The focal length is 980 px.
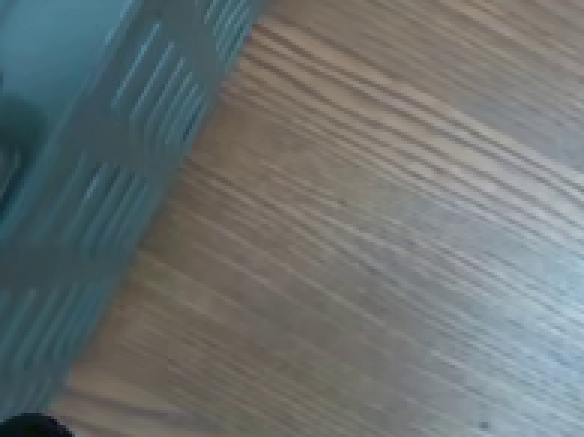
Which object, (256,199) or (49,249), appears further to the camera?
(256,199)

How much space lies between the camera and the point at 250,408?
42.4cm

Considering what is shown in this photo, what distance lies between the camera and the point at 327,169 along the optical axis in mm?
428

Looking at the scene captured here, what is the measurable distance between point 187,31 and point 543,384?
0.224 m

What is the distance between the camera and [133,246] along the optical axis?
40.2 cm

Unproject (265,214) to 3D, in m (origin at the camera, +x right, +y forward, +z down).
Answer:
(-0.010, 0.429, -0.002)

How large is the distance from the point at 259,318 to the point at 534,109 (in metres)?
0.147

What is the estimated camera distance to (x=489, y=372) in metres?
0.415

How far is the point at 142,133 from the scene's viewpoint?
29.9cm

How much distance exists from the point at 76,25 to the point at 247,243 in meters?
0.246

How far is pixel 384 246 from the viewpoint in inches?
16.66

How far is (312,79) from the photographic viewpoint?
43.1 centimetres

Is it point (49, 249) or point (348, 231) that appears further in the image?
point (348, 231)

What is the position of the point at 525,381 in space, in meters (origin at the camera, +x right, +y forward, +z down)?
(0.099, 0.413, 0.070)

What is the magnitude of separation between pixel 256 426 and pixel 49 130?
0.262 meters

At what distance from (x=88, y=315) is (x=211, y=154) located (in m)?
0.086

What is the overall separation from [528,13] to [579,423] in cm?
18.2

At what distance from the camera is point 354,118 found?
0.428 meters

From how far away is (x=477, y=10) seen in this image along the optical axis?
426mm

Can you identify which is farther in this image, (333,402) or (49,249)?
(333,402)

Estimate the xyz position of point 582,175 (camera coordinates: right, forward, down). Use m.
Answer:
(0.126, 0.416, -0.018)
